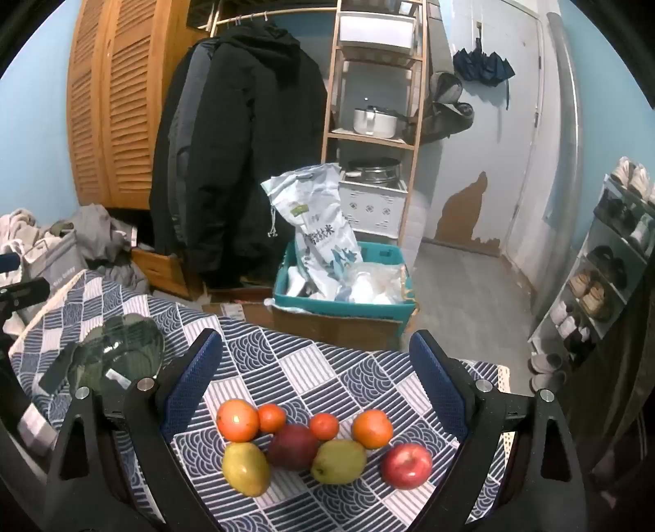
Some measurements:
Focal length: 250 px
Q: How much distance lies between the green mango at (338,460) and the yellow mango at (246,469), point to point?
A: The distance is about 113 millimeters.
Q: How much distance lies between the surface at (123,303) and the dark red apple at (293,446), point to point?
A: The distance is about 509 millimeters.
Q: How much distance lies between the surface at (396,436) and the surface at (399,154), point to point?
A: The distance is about 968 millimeters.
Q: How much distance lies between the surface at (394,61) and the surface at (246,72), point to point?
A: The distance is about 537 millimeters.
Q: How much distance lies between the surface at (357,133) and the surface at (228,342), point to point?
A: The distance is about 716 millimeters.
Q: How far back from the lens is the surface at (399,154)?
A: Depth: 929 millimeters.
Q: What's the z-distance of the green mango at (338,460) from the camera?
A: I'd say 242 millimeters.
